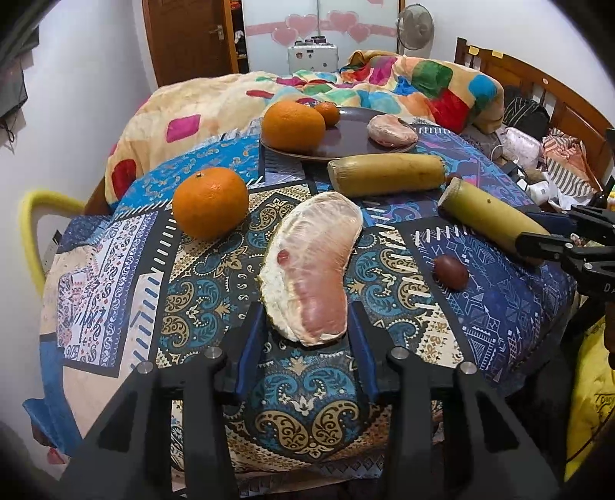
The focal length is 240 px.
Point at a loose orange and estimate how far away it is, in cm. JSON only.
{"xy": [209, 201], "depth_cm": 15.3}
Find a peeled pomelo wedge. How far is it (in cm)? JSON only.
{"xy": [313, 270], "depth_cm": 12.3}
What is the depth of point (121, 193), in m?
0.472
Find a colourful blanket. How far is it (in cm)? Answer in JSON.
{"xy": [403, 85], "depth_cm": 60.7}
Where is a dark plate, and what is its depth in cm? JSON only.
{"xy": [345, 140], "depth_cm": 26.6}
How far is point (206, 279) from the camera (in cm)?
15.1
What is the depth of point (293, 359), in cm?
11.0
